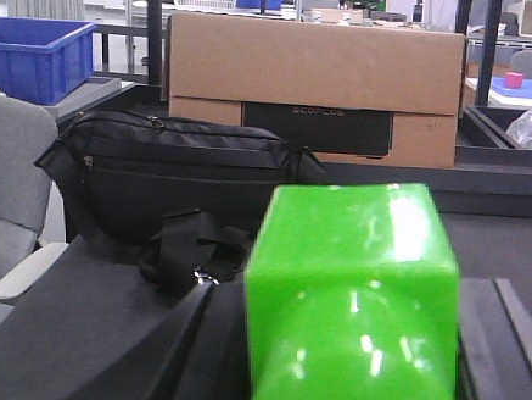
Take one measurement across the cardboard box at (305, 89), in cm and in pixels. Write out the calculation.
Physical size: about 44.7 cm
Opposite edges: (170, 79), (458, 102)
Size in the image = sqrt((458 - 170)^2 + (102 - 79)^2) = 289 px
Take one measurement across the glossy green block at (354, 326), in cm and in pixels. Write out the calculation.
Physical size: about 2.9 cm
Opposite edges: (248, 326), (455, 326)
Size in the image = 455 - 248 = 207 px
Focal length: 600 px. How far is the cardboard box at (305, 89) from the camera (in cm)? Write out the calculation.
Depth = focal length * physical size / size in the image = 600 * 44.7 / 289 = 92.8 cm
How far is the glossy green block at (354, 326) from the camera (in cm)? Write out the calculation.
Depth = focal length * physical size / size in the image = 600 * 2.9 / 207 = 8.4 cm
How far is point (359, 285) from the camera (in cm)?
8.3
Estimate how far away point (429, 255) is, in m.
0.09
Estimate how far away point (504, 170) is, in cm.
116.1
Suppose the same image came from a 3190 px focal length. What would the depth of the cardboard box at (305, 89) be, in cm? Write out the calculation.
Depth = focal length * physical size / size in the image = 3190 * 44.7 / 289 = 493.4 cm
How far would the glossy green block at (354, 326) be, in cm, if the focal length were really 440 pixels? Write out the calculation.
Depth = focal length * physical size / size in the image = 440 * 2.9 / 207 = 6.2 cm
